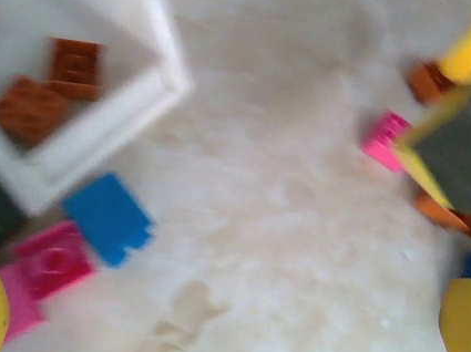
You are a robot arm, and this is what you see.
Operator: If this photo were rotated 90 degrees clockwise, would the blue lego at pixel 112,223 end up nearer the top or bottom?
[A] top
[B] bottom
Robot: [A] top
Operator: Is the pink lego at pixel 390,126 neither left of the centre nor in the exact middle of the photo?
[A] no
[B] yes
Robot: [B] yes
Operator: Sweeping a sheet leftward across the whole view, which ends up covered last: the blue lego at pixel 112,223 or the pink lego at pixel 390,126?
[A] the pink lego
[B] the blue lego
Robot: [B] the blue lego
